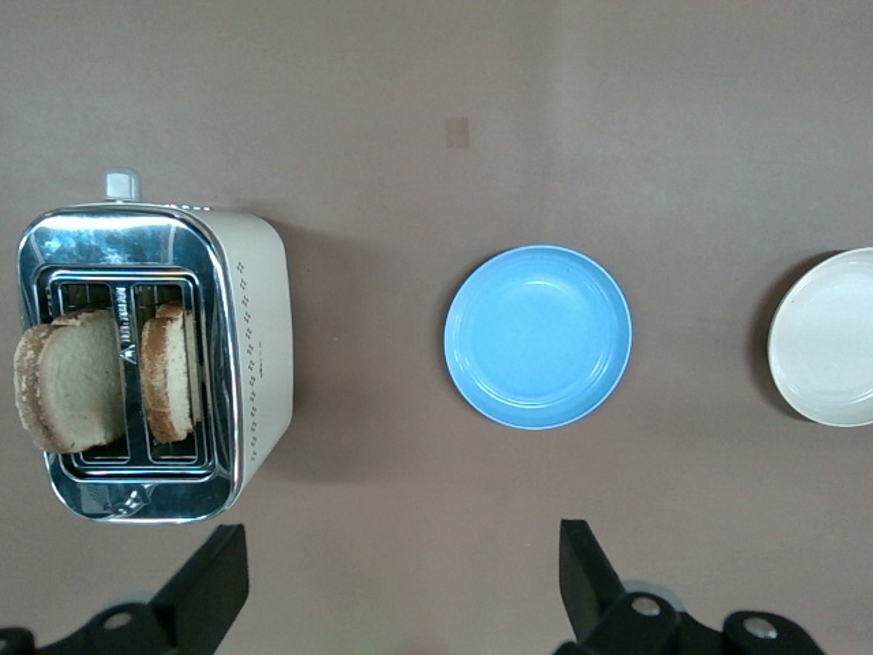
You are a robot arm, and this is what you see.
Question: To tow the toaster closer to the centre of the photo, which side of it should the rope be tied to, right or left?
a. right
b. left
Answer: a. right

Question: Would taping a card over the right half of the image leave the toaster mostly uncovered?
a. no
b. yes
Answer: b. yes

